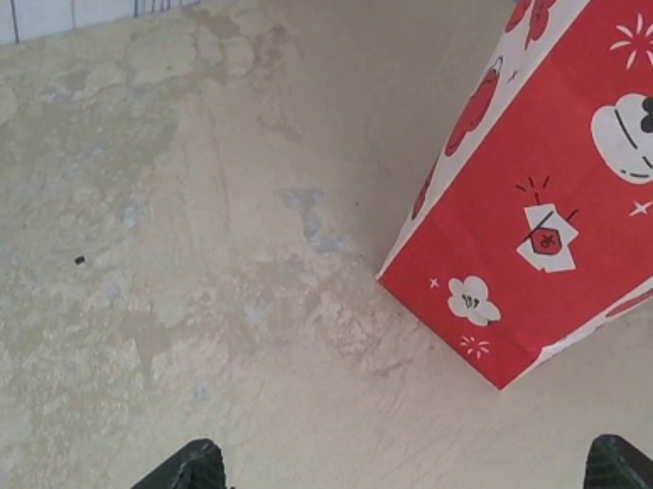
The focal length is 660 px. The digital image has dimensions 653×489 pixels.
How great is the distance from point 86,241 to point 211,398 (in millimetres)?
118

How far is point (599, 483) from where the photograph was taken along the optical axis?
0.280 ft

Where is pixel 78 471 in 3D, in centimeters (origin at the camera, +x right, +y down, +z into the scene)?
(-11.8, 10.9, 32.8)

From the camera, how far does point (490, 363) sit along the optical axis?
406mm

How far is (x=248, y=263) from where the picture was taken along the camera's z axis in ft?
1.370

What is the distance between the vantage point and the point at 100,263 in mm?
391

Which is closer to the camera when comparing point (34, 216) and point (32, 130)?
point (34, 216)

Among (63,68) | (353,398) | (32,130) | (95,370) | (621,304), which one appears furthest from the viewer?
(63,68)

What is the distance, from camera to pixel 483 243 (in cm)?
35.5

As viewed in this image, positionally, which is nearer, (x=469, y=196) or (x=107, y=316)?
(x=469, y=196)

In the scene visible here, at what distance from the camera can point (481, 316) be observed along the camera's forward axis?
0.384m

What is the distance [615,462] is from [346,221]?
0.380m

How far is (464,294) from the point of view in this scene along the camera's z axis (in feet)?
1.261

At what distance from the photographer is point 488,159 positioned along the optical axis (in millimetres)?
330

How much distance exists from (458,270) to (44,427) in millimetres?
230

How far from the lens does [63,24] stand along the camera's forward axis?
1.557 ft

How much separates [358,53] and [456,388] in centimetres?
30.1

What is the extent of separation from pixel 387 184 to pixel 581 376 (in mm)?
195

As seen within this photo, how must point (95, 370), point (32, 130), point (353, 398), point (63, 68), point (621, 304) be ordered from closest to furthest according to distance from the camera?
point (621, 304), point (95, 370), point (353, 398), point (32, 130), point (63, 68)

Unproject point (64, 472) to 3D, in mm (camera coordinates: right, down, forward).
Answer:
(-124, 109, 327)

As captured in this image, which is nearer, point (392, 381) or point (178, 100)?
point (392, 381)

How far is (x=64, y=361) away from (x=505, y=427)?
257mm

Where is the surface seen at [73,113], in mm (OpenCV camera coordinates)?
(-163, -85, 444)
